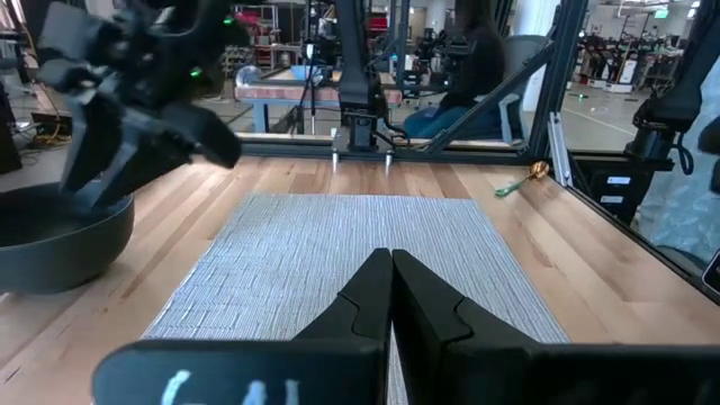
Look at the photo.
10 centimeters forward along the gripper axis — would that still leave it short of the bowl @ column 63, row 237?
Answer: yes
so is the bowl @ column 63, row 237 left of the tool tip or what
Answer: yes
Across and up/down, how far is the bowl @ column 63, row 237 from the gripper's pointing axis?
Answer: 26.9 centimeters left, then 7.6 centimeters down
